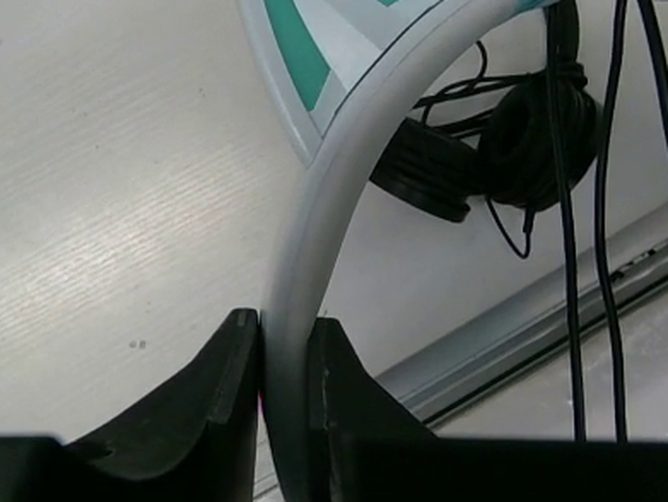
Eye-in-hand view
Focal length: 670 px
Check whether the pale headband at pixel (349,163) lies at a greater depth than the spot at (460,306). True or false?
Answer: False
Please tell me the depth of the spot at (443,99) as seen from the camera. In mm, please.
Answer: Roughly 371mm
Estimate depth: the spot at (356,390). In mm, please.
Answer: Roughly 99mm
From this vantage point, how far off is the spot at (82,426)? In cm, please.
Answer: Roughly 36.8cm
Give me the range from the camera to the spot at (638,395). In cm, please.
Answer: Roughly 38.7cm
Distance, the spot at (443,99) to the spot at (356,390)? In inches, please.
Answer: Roughly 11.7in
